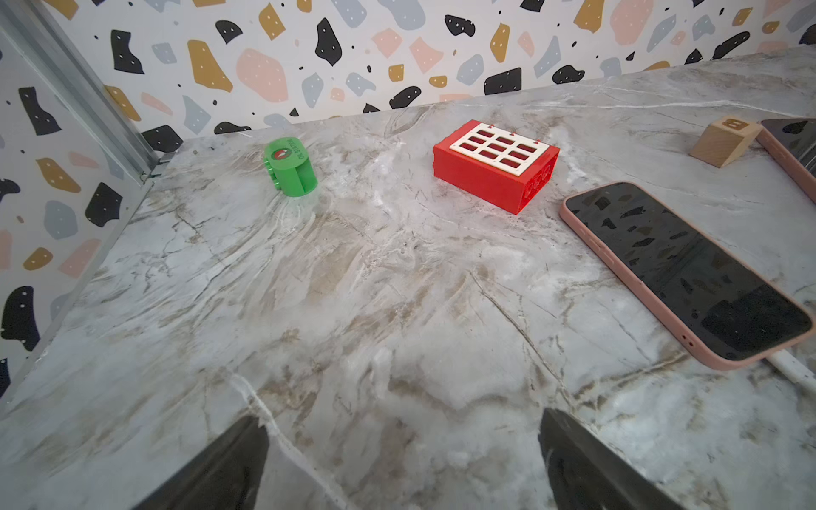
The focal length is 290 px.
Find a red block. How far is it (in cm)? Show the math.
Pixel: (511, 151)
Edge pixels: (479, 197), (503, 130)
Size in the image = sqrt((503 - 479)^2 + (197 - 130)^2) = 71 px
True size ≈ 6.8 cm
Distance from the camera = focal length * true size / size in the image = 290 * 6.8 / 71 = 27.8 cm
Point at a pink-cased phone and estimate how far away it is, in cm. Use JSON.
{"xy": [712, 360], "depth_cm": 16.3}
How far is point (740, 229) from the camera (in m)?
0.231
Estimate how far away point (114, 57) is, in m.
0.328
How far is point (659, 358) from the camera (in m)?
0.172
